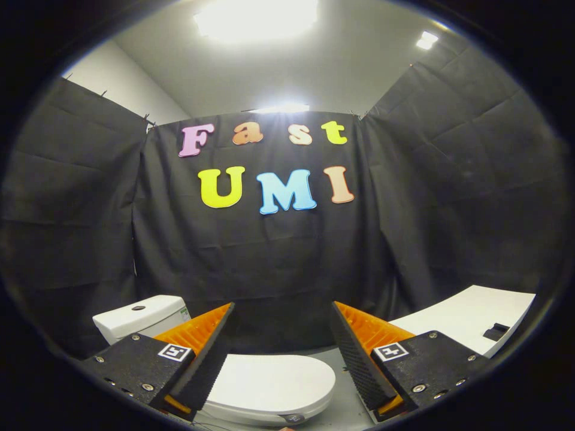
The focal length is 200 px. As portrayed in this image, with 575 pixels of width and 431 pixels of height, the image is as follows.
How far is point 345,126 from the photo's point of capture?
1481mm

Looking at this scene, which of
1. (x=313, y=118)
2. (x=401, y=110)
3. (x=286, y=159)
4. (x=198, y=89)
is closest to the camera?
(x=401, y=110)

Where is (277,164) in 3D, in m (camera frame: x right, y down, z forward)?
(-0.073, -0.403, 1.319)

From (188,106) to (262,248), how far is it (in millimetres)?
3395

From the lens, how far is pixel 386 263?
41.48 inches

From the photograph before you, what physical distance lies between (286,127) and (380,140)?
2.437 feet

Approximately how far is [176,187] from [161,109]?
205.6 centimetres

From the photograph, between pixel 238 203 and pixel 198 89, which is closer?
pixel 238 203

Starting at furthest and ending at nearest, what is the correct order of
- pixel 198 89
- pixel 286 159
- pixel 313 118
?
pixel 198 89 > pixel 313 118 > pixel 286 159

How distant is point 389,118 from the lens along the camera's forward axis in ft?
3.482

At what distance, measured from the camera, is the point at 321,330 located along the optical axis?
1.029m

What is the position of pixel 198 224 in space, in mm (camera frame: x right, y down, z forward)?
(-568, 63, 1164)

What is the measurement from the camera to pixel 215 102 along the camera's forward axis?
8.986 feet

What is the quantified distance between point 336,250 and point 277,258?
1.194 ft

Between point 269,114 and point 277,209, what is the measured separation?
1.012 m

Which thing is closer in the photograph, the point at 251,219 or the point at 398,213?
the point at 398,213

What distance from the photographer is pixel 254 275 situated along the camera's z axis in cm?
109.3

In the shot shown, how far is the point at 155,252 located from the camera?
1049 millimetres

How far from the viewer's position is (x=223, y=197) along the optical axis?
1.231 metres

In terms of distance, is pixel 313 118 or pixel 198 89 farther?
pixel 198 89

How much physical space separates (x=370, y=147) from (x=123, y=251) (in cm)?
191.3

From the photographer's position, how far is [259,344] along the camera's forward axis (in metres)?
0.987

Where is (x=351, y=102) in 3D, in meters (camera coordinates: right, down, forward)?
(1.098, -2.255, 2.732)
